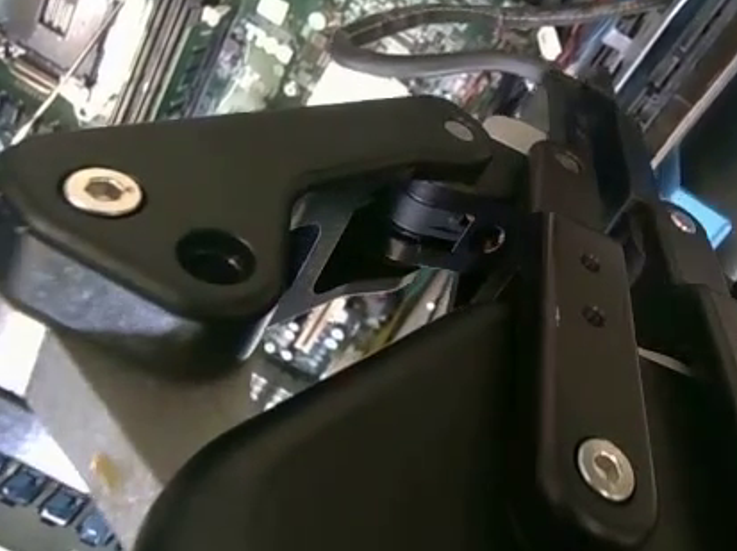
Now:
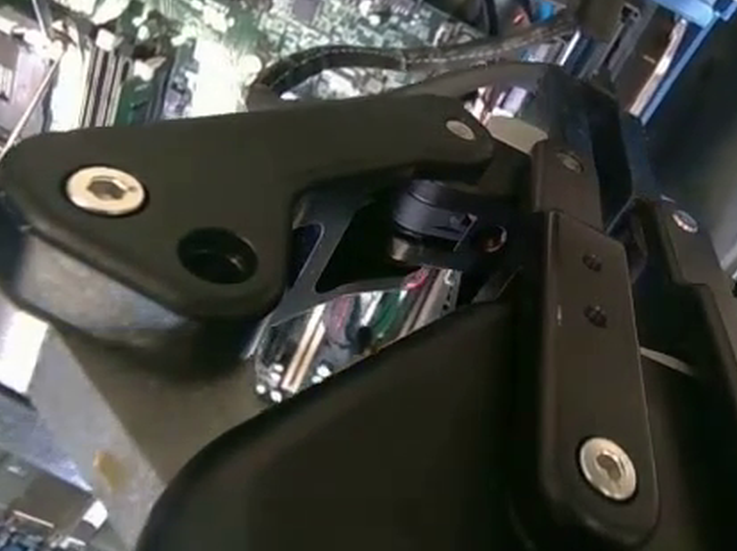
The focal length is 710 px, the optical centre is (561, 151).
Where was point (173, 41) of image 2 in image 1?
out of view
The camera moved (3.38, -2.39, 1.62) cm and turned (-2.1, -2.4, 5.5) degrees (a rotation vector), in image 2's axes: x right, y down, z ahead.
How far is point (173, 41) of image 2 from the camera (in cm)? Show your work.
Match in image 1: out of view, so can't triangulate
Estimated depth ≈ 33.8 cm
